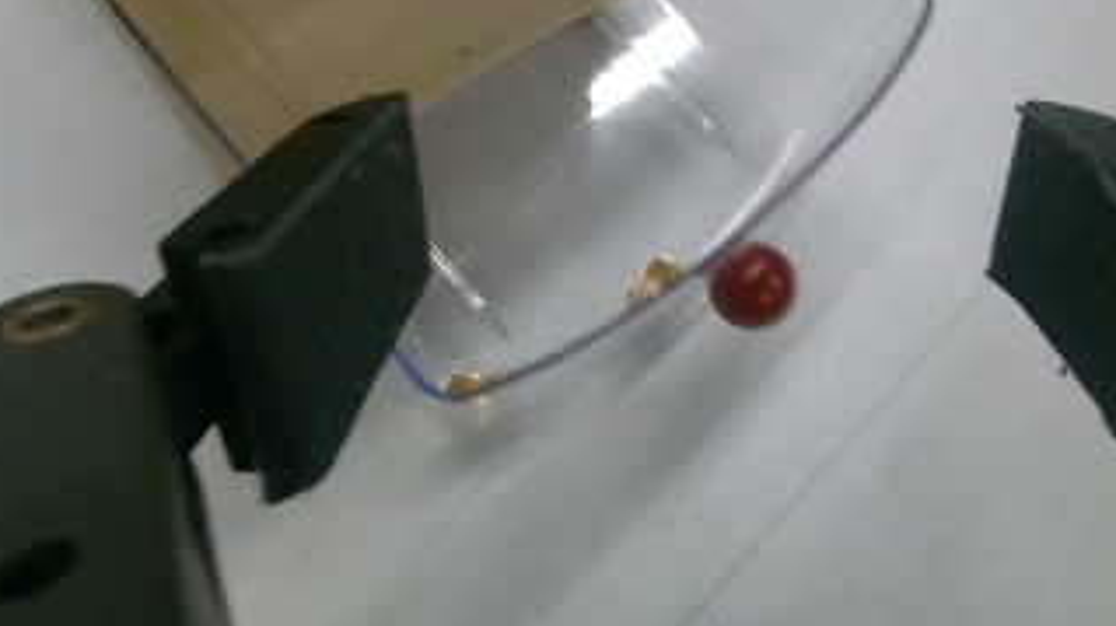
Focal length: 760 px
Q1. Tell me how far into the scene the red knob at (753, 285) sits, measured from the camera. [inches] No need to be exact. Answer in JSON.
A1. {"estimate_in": 6}

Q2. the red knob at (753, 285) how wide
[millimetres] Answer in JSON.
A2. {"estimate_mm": 17}

